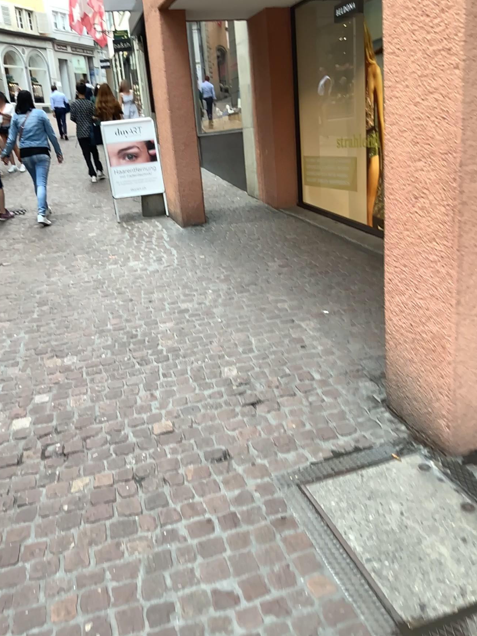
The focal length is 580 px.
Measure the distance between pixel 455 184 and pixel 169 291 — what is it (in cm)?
273

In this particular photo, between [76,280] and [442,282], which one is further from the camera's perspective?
[76,280]

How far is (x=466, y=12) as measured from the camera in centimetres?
200

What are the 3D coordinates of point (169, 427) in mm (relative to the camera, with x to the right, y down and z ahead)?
(-334, 530, 2812)

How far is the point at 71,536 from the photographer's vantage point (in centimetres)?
217

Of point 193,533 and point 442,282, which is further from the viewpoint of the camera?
point 442,282

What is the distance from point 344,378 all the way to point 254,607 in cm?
150

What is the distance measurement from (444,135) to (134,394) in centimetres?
198

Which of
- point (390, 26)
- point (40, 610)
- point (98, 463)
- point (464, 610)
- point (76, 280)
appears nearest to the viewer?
point (464, 610)

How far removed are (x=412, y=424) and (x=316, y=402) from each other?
19.0 inches

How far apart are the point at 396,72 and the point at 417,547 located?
1791 millimetres

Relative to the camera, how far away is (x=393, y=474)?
2382mm

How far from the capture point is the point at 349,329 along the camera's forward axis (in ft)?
12.0

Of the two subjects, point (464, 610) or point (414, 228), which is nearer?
point (464, 610)

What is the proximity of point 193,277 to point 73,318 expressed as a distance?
3.49 feet

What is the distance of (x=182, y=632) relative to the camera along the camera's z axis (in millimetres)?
1756

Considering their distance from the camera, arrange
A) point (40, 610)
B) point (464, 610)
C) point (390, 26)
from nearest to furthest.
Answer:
point (464, 610) → point (40, 610) → point (390, 26)

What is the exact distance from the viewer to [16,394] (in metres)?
3.22

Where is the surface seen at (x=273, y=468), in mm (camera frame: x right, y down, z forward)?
(146, 637, 2463)

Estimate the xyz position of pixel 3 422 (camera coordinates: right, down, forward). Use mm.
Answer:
(-1200, 531, 2963)

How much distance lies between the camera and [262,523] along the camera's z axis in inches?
85.4

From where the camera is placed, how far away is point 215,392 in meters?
3.08

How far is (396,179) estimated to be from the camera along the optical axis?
7.83ft
